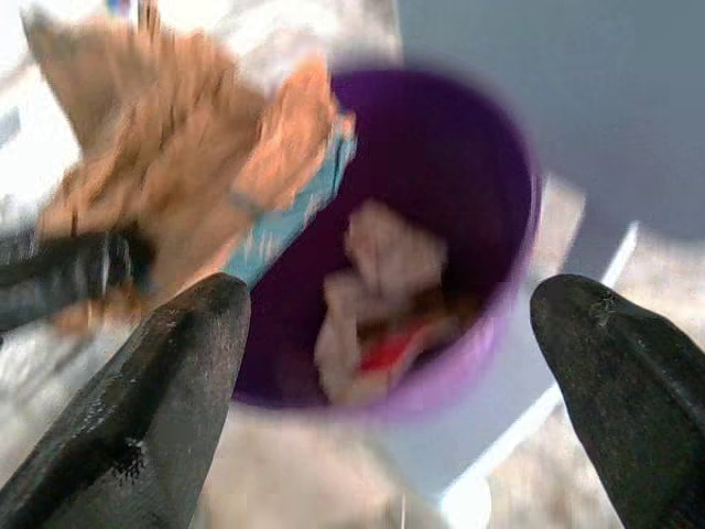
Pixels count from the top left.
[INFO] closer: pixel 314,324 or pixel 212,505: pixel 314,324
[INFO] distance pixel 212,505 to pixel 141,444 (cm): 94
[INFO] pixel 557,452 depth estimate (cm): 69
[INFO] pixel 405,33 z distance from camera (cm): 46
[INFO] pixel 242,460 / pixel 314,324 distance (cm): 53
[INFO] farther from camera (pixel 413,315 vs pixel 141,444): pixel 413,315
